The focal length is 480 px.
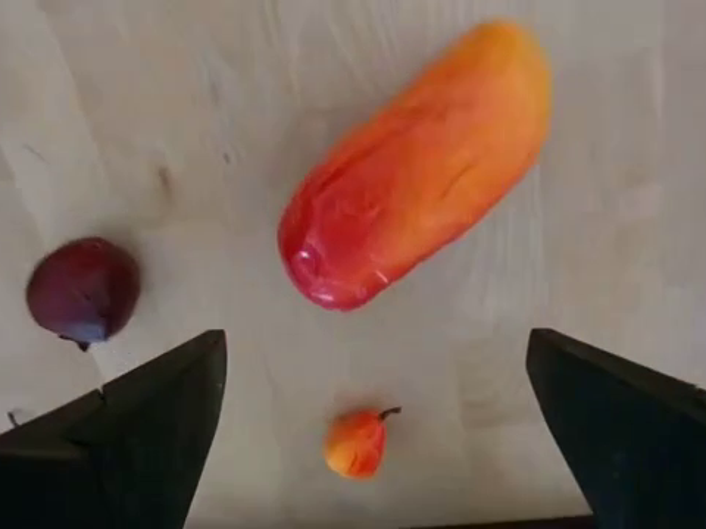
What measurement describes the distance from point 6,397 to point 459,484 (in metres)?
0.269

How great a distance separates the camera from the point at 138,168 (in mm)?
214

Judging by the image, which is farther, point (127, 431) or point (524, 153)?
point (524, 153)

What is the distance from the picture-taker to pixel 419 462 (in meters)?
0.262

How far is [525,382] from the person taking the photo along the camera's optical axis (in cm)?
24.0

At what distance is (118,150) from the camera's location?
0.212 meters

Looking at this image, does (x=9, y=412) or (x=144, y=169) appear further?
(x=9, y=412)

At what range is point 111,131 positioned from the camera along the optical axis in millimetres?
209

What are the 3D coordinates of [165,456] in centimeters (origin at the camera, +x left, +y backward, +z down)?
(3.0, -7.4, 3.1)

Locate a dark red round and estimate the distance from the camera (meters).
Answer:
(83, 288), 0.199 meters

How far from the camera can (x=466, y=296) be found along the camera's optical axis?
0.226m

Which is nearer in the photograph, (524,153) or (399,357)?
(524,153)

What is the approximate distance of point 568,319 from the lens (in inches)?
8.91

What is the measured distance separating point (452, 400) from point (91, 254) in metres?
0.188

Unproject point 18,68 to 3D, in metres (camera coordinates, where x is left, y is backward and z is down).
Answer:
(0.149, -0.201, -0.087)

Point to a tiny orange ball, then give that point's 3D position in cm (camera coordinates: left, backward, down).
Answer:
(353, 443), at (0.0, -24.1, 9.1)

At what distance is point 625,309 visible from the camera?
223 mm

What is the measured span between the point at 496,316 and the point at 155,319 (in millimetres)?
172

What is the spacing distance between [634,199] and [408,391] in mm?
136
